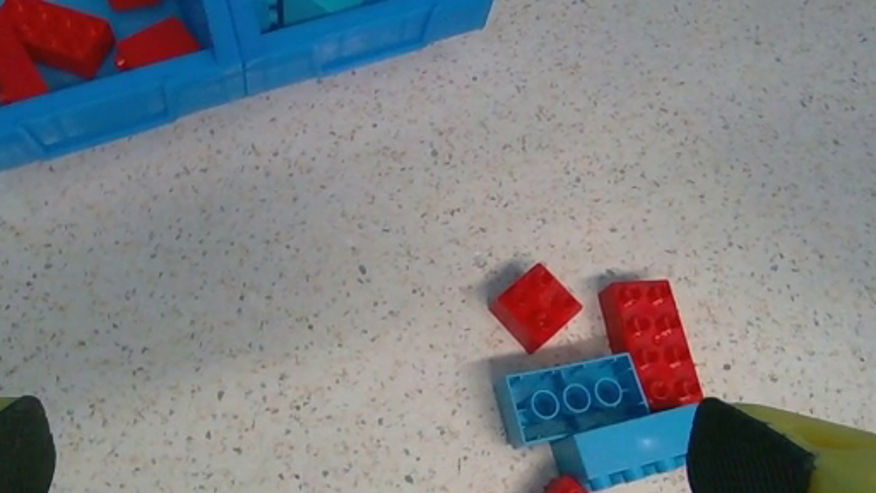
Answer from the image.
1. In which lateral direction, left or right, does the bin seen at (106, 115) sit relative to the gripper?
Left!
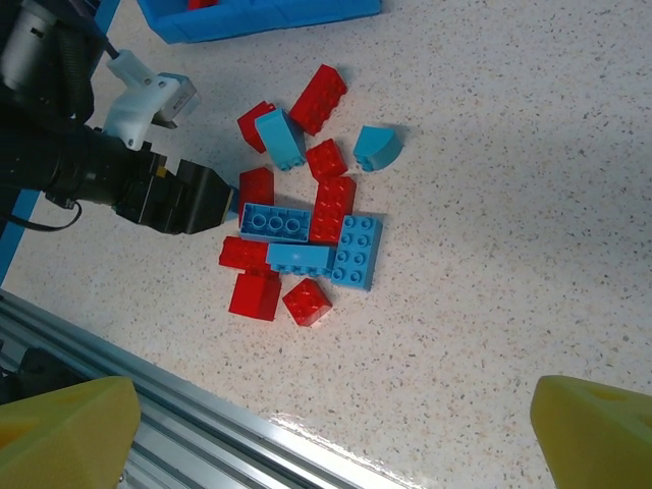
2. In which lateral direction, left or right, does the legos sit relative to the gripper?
Left!
